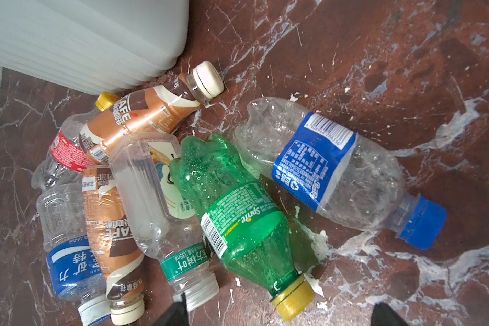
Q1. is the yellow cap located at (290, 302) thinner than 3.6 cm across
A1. Yes.

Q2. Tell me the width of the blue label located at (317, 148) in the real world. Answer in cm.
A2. 3.9 cm.

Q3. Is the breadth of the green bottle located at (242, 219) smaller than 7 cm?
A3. Yes.

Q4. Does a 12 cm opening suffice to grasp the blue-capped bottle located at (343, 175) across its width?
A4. Yes.

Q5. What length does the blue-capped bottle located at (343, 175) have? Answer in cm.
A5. 14.9 cm.

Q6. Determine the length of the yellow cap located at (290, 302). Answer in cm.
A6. 2.8 cm.

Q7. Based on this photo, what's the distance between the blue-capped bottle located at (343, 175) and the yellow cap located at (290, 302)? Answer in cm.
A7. 9.2 cm.

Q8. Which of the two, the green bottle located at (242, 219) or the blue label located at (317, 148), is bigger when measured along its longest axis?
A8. The green bottle.

